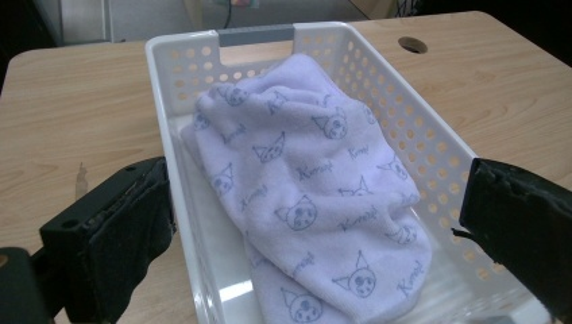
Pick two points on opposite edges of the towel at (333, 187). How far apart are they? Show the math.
Real size ≈ 14.2 cm
Opposite edges: (240, 230), (399, 158)
Size in pixels = √((399 − 240)² + (230 − 158)²) = 175 px
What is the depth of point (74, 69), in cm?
34.2
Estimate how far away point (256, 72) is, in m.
0.32
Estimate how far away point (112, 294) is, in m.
0.06
